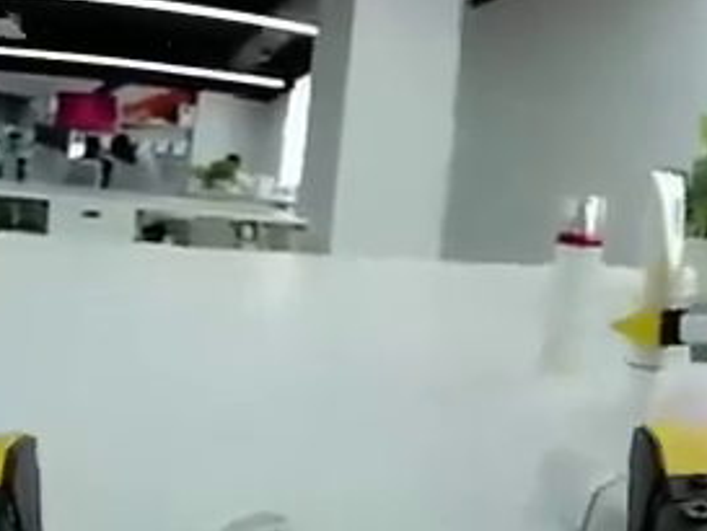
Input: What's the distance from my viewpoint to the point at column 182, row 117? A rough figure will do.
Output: 488 centimeters from the camera.
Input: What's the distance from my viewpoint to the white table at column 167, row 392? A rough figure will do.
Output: 35 centimeters from the camera.
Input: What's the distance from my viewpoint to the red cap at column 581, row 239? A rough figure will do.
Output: 48 centimeters from the camera.
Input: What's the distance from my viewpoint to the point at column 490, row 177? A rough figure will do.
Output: 384 centimeters from the camera.
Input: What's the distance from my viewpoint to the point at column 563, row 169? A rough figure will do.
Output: 314 centimeters from the camera.
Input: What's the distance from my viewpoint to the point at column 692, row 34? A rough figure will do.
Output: 217 centimeters from the camera.
